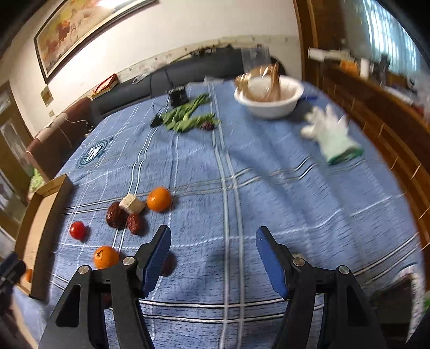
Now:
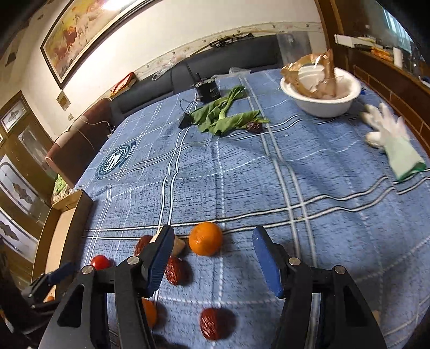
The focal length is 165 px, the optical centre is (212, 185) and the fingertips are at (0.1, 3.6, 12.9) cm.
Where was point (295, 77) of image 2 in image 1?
[245, 86]
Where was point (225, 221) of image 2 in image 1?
[175, 190]
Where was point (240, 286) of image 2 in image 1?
[182, 233]
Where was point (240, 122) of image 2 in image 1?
[198, 122]
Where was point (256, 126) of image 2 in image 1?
[208, 125]
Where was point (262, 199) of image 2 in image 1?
[204, 174]
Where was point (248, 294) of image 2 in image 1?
[187, 239]
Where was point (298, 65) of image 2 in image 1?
[249, 75]
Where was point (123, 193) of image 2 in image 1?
[101, 176]
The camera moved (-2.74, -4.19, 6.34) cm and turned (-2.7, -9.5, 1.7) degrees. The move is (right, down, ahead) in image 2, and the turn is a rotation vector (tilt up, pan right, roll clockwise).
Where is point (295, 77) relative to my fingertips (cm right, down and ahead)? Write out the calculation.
Match in image 1: (245, 86)
Lens distortion: too large to triangulate
Depth by eye ≈ 20.1 cm
Right of the camera ≈ 13.4 cm
Down from the camera ≈ -17.5 cm
Offset = (right, down, depth) − fingertips = (13.4, -17.5, 20.1) − (0.1, 3.6, 12.9) = (13.3, -21.1, 7.2) cm
Between the fingers? no
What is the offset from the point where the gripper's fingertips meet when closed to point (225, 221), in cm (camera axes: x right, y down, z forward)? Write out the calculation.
Match in image 1: (175, 190)
Lens distortion: small
Corrected for the turn = (175, 190) rotated by (2.7, 9.5, -1.7) degrees = (203, 183)
Parallax in y = 183 − 221 = -38 px
Pixels from centre = 183 − 185 = -2 px
Depth = (focal length × move down − pixels from centre × move ahead) ÷ parallax = (165 × (-4.19) − (-2) × 6.34) ÷ (-38) = (-691.35 − (-12.68)) ÷ (-38) = -678.67 ÷ (-38) = 17.9 cm
Right of the camera ≈ 1.5 cm
Down from the camera ≈ 4.0 cm
Offset = (right, down, depth) − fingertips = (1.5, 4.0, 17.9) − (0.1, 3.6, 12.9) = (1.4, 0.4, 5.0) cm
Between the fingers? no
